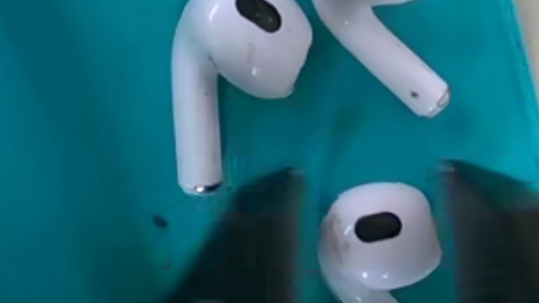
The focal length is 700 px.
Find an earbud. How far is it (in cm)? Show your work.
Location: (378, 247)
Edge pixels: (323, 277), (422, 279)
Size in the image = √((422 − 323)² + (279 − 277)²) = 99 px
Real size ≈ 1.5 cm
Depth = focal length × real size ÷ size in the image = 700 × 1.5 ÷ 99 = 10.6 cm
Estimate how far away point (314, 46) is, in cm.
11.8
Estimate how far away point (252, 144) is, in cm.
10.9
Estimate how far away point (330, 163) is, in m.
0.11
